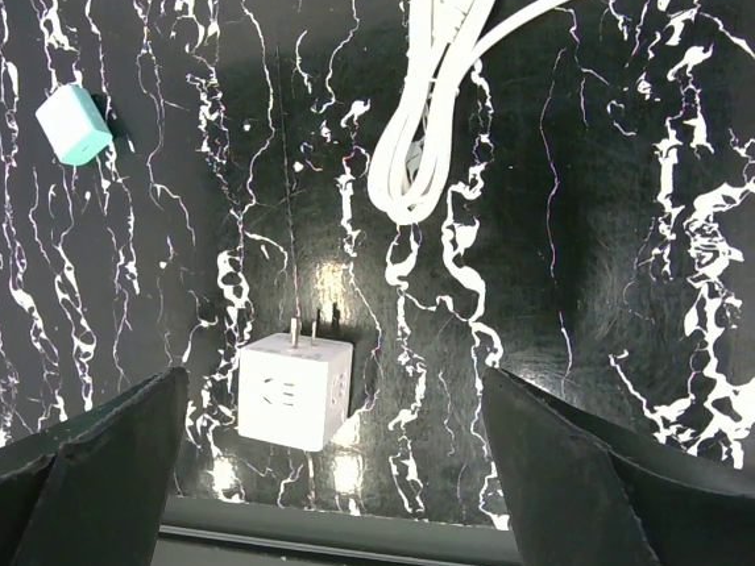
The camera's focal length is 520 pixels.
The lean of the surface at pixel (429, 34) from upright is 73°.
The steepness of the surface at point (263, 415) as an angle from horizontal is 2°.
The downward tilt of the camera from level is 74°.
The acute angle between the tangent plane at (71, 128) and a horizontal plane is 3°.
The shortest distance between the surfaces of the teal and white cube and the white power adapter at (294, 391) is 20.0 centimetres.
